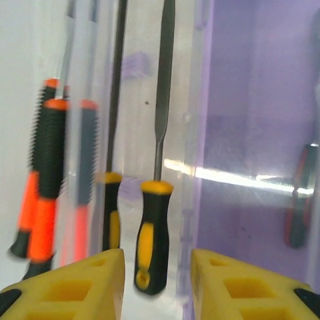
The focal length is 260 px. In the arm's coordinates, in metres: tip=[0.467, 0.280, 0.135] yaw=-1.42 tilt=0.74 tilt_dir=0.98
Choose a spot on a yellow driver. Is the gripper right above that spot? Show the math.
Yellow driver: at (152, 233)
Spot straight below the gripper: (246, 214)
Error right in the image ≈ -0.023 m
Error up in the image ≈ 0.000 m
Image right, in the arm's axes = (cos(yaw), sin(yaw)) = (cos(-1.42), sin(-1.42)) = (0.150, -0.989)
Image up, in the arm's axes = (-sin(yaw), cos(yaw)) = (0.989, 0.150)
Move = error right × image right + error up × image up = -0.023 × (0.150, -0.989) + 0.000 × (0.989, 0.150) = (-0.003, 0.023) m
Goal = tip + move = (0.467, 0.280) + (-0.003, 0.023) = (0.464, 0.303) m
Distance to move = √((-0.003)² + 0.023²) = 0.023 m
Lined up (within 0.02 m)? 0.023 ≥ 0.02, so no
